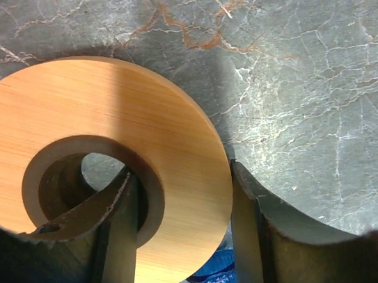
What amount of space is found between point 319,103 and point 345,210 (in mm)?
66

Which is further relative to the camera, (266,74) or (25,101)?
(266,74)

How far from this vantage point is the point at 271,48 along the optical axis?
13.0 cm

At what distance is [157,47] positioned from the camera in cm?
13.0

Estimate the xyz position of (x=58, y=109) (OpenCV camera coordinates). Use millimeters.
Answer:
(-49, -12, 113)

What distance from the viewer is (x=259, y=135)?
0.15m

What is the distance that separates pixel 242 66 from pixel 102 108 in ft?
0.21

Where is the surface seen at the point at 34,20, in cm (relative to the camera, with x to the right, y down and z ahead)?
(-6.5, -5.1, 12.5)

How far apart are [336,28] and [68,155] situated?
12.5 centimetres

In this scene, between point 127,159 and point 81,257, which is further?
point 127,159

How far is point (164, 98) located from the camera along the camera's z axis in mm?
113

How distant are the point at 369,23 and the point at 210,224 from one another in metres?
0.11

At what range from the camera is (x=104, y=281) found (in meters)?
0.06

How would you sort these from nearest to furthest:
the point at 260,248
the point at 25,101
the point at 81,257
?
the point at 81,257
the point at 260,248
the point at 25,101

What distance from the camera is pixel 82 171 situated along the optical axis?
0.504 ft

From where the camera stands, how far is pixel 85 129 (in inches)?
4.58

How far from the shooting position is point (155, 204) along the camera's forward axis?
13.0 centimetres
